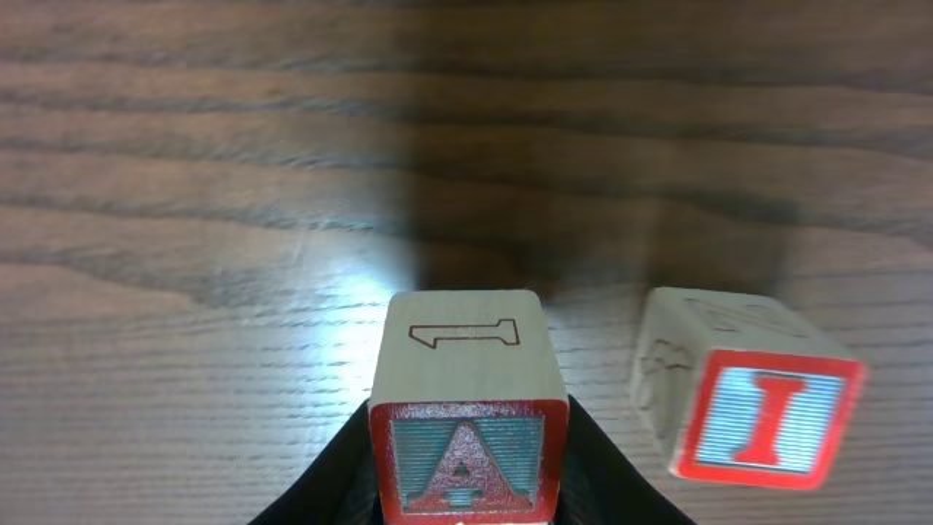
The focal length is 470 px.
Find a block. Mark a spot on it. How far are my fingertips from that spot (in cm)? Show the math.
Where the fingertips would meet: at (461, 434), depth ≈ 9.5 cm
Block: at (747, 381), depth ≈ 8.6 cm
Forward = object depth - fingertip depth = 8.6 - 9.5 = -0.9 cm
Right of the fingertips ≈ 5.3 cm
Down from the fingertips ≈ -1.3 cm
Distance = √(forward² + right² + down²) = √((-0.9)² + 5.3² + (-1.3)²) = 5.5 cm
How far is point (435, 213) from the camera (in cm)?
11.0
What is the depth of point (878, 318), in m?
0.114
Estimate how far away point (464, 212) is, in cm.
11.0
